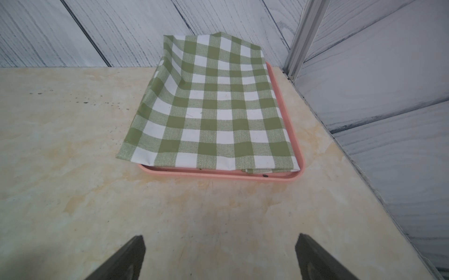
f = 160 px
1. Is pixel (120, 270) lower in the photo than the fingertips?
yes
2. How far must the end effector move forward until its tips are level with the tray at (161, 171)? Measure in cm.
8.6
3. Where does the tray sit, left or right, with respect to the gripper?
left
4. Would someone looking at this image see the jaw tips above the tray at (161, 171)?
no
